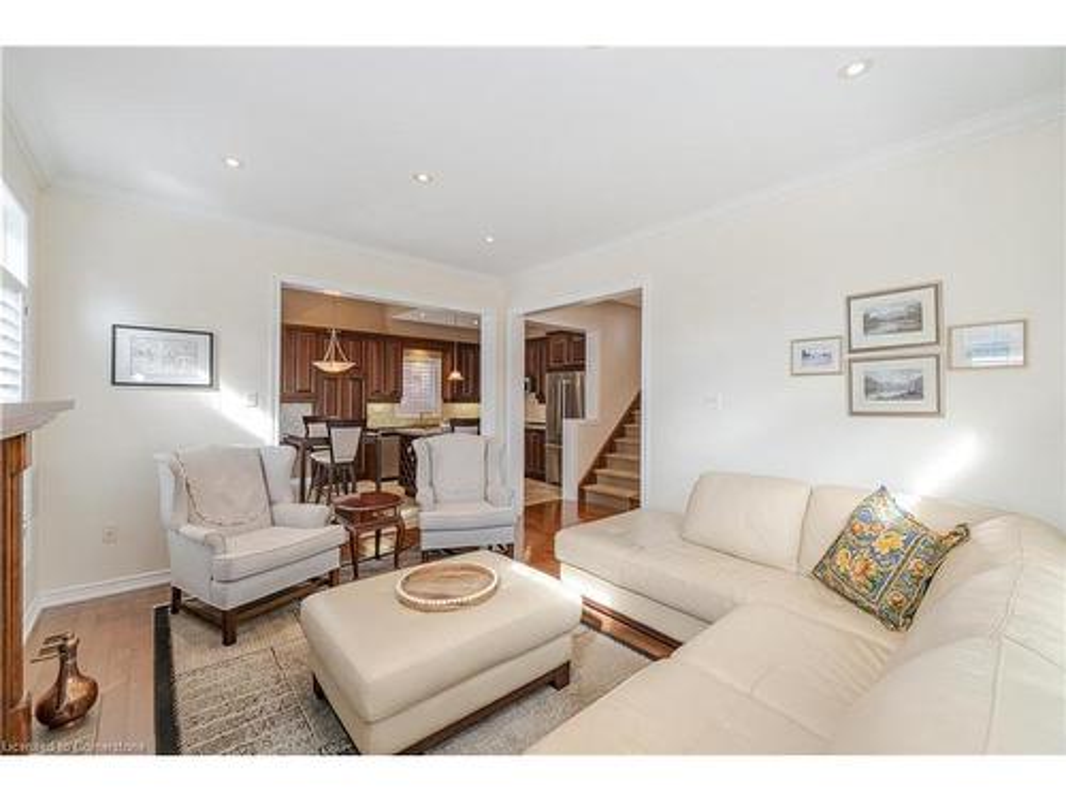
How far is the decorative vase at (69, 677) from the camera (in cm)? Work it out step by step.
Endpoints: (67, 631), (62, 728)
Actual size ~ 35.6 cm
Apparent size = sqrt((67 - 62)**2 + (728 - 631)**2) = 97 px
Focal length ~ 440 px
Distance from the camera = focal length * actual size / apparent size = 440 * 35.6 / 97 = 161.5 cm
